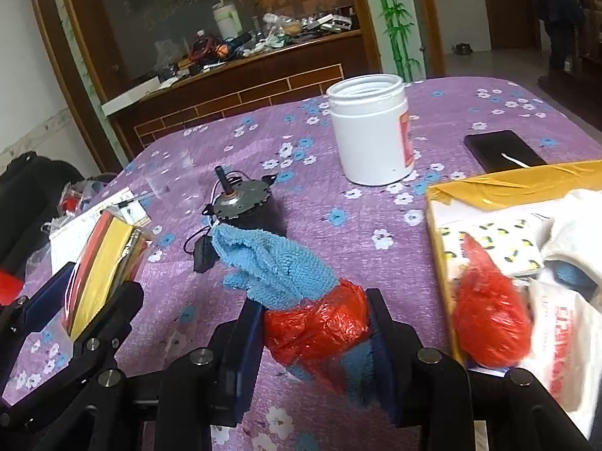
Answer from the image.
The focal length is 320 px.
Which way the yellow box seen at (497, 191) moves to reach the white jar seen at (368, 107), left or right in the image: left.
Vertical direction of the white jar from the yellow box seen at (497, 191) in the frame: up
